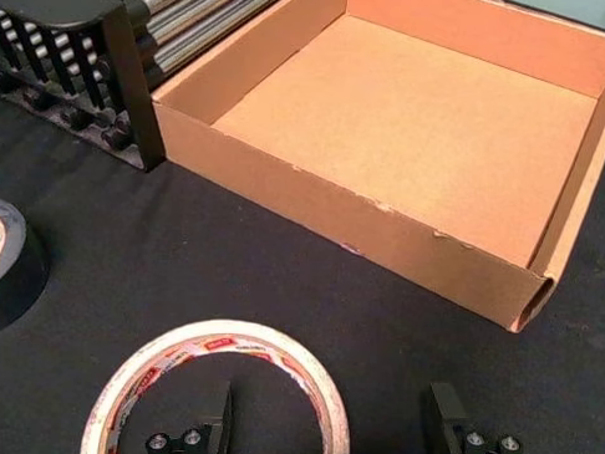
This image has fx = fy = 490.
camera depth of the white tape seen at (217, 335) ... 0.20 meters
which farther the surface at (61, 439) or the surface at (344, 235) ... The surface at (344, 235)
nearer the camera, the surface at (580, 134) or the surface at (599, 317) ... The surface at (599, 317)
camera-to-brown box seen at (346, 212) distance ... 0.21 meters
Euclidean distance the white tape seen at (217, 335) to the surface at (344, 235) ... 0.07 meters
